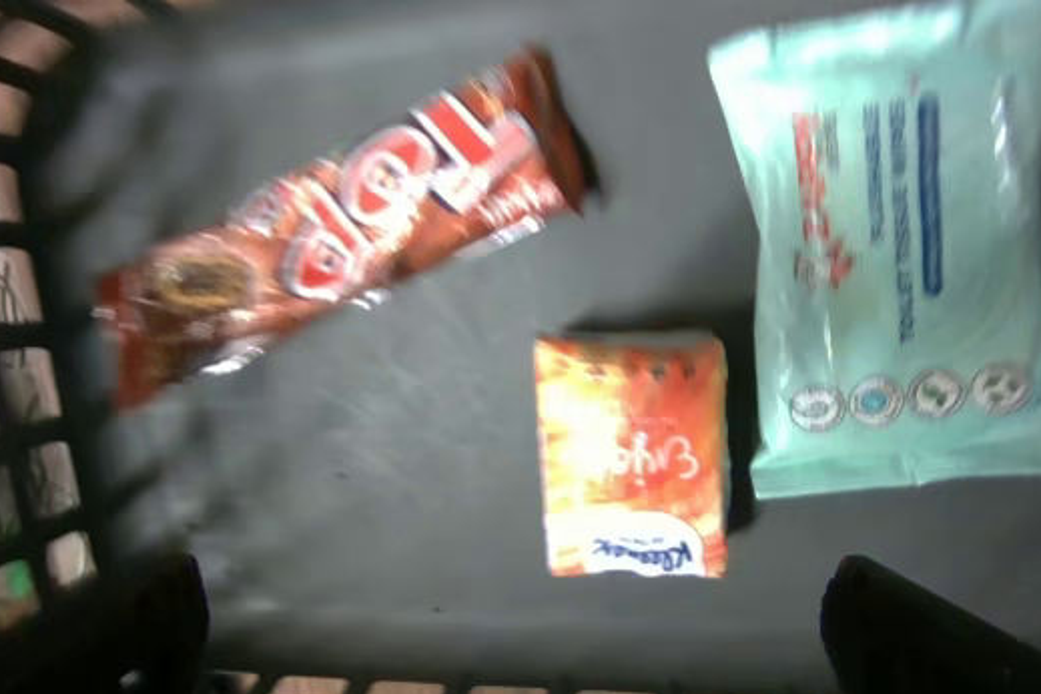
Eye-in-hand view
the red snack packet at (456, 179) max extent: 16.4 cm
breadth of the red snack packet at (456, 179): 4.4 cm
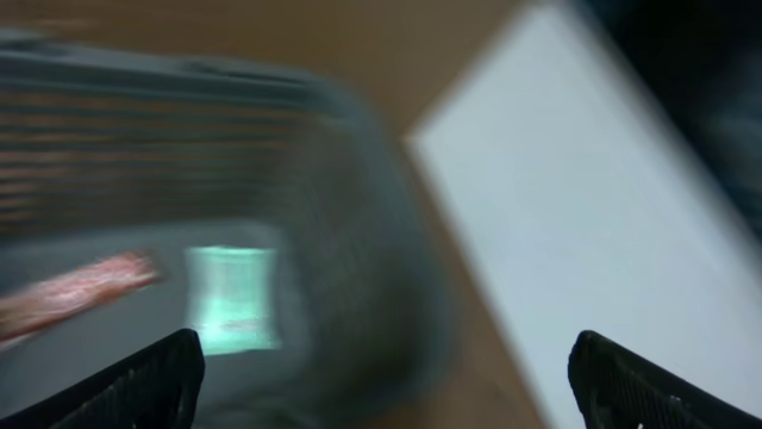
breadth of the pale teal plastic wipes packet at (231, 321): 9.1 cm
